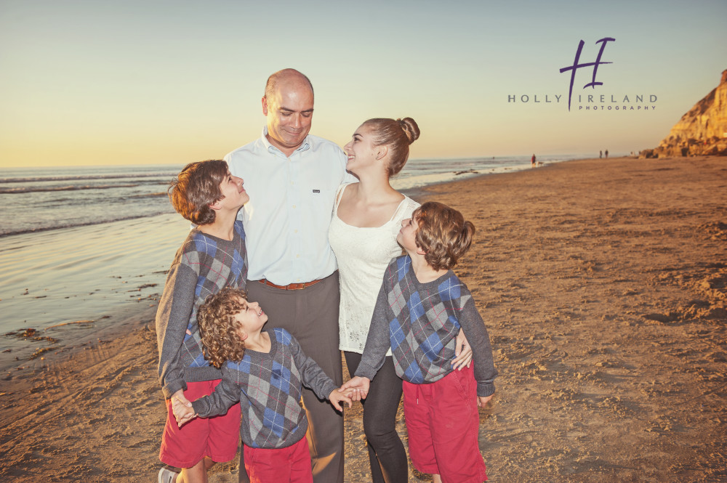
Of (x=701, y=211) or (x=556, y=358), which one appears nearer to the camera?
(x=556, y=358)

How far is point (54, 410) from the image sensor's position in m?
4.25

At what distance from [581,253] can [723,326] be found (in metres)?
3.80

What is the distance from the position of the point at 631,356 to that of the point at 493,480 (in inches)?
102

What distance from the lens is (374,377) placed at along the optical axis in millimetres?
2795

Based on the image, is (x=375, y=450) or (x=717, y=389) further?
(x=717, y=389)

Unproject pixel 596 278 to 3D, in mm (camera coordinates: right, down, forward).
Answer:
(3929, 625, 7367)

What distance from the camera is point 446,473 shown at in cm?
244

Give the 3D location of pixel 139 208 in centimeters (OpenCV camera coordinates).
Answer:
(-1057, -158, 2066)

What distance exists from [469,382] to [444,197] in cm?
2012

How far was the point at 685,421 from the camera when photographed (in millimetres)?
3613

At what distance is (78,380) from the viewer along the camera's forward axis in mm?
4812

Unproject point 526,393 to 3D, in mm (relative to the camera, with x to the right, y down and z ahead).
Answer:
(1564, 1456, 4188)

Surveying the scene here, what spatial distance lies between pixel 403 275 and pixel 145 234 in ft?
41.8

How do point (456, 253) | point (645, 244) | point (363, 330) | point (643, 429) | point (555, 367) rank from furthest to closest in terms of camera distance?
1. point (645, 244)
2. point (555, 367)
3. point (643, 429)
4. point (363, 330)
5. point (456, 253)

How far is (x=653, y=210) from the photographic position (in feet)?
44.6

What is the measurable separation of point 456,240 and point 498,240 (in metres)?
8.99

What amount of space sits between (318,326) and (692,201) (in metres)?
16.9

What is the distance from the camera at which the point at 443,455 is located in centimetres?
243

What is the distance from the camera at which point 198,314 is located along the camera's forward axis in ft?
8.23

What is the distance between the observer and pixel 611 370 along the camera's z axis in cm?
452

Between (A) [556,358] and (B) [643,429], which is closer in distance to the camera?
(B) [643,429]

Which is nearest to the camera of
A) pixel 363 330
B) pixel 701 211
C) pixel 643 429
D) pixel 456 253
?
pixel 456 253
